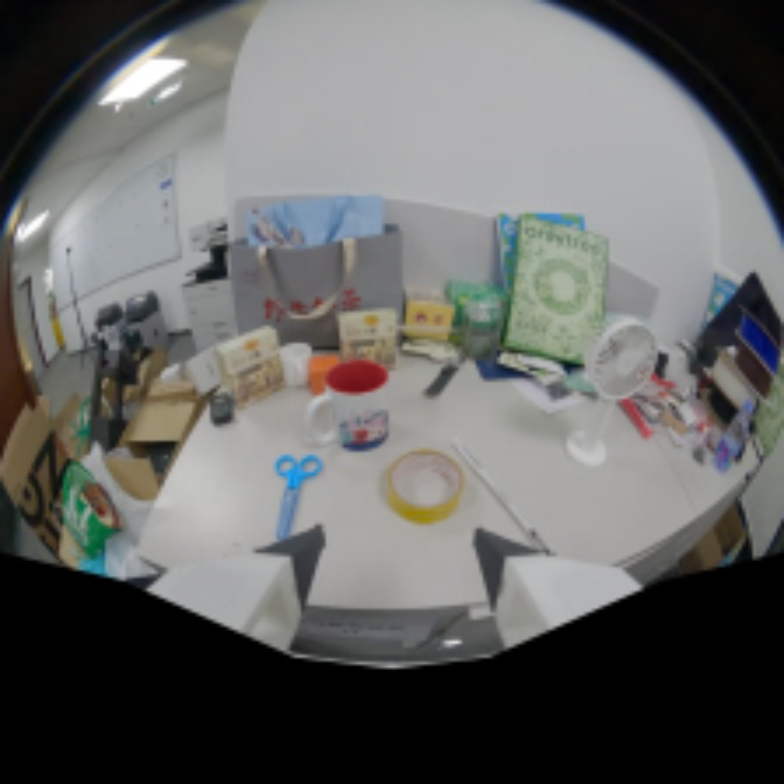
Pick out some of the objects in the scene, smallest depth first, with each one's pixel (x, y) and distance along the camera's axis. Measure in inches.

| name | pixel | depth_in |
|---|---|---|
| white desk fan | [621, 362] | 11.2 |
| yellow tape roll | [425, 484] | 14.1 |
| blue scissors | [292, 470] | 14.3 |
| red and white mug | [355, 390] | 16.9 |
| beige small box | [250, 369] | 17.9 |
| orange box | [316, 369] | 19.1 |
| gray tote bag | [295, 292] | 19.5 |
| white paper cup | [295, 358] | 19.7 |
| beige small box | [372, 334] | 20.2 |
| yellow box | [428, 320] | 23.3 |
| cardboard box | [159, 428] | 47.5 |

